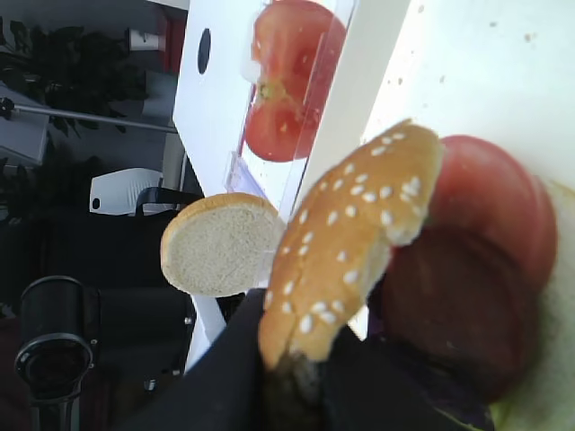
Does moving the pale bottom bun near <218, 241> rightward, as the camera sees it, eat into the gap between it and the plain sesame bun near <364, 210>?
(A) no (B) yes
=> B
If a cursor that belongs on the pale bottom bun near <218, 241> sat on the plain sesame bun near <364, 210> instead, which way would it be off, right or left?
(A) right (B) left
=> A
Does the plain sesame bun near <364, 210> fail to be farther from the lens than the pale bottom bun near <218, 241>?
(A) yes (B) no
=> A
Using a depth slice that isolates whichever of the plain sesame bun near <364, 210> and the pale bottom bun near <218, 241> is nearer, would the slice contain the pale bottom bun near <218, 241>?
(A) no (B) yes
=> A
